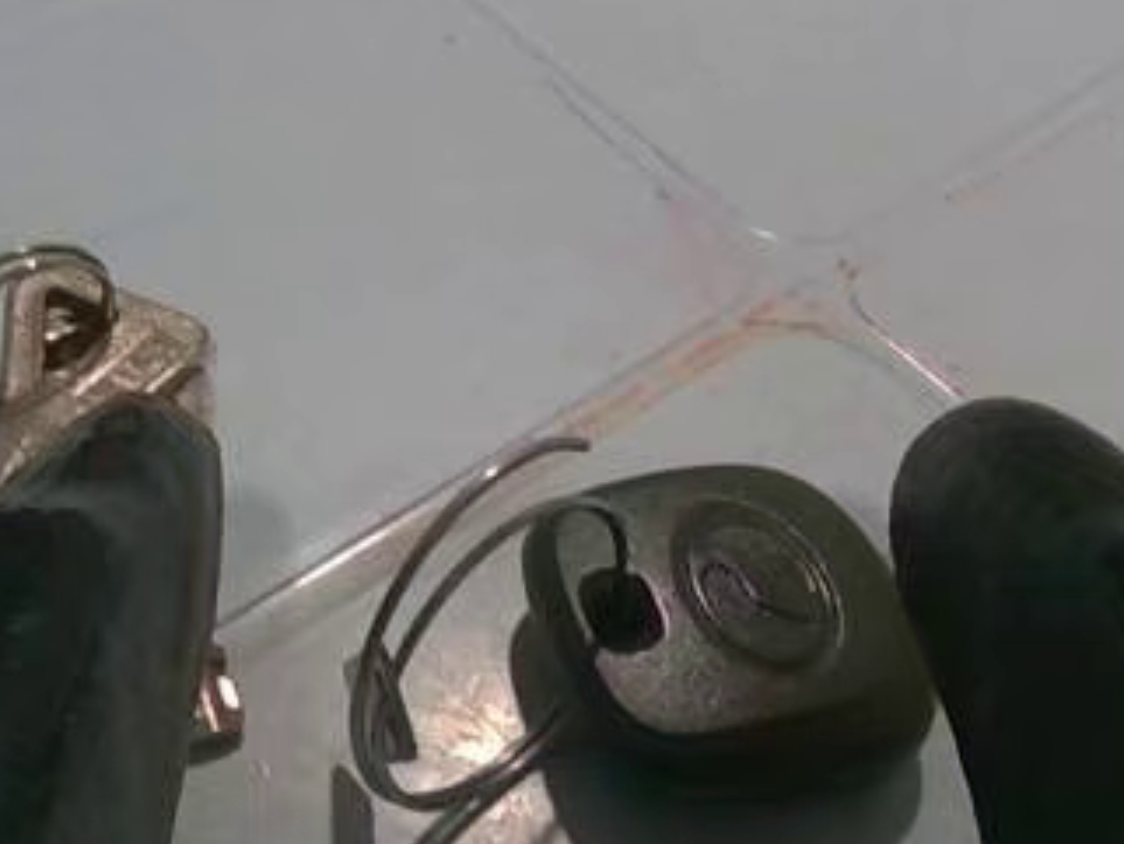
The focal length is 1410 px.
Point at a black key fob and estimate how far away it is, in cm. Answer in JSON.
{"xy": [747, 660], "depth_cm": 11.2}
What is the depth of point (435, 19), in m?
0.21
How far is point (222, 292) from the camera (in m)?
0.16
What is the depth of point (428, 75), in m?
0.20
